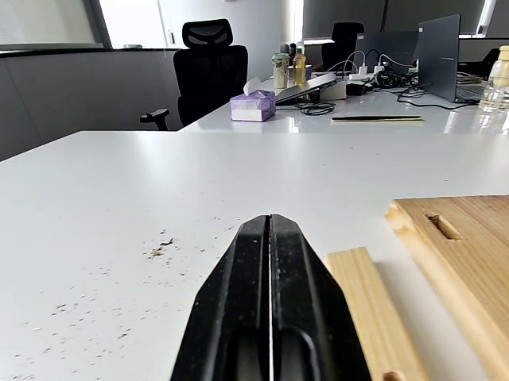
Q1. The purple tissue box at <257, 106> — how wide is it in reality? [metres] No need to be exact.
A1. 0.08 metres

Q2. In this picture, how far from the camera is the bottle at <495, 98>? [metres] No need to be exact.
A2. 0.62 metres

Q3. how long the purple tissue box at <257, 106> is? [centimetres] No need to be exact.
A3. 13 centimetres

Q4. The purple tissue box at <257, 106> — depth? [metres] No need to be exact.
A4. 0.65 metres

